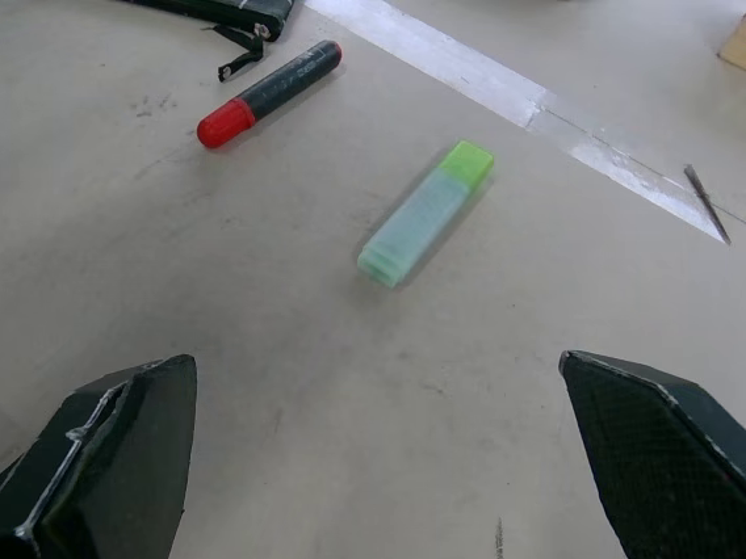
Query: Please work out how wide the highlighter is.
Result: 22 mm
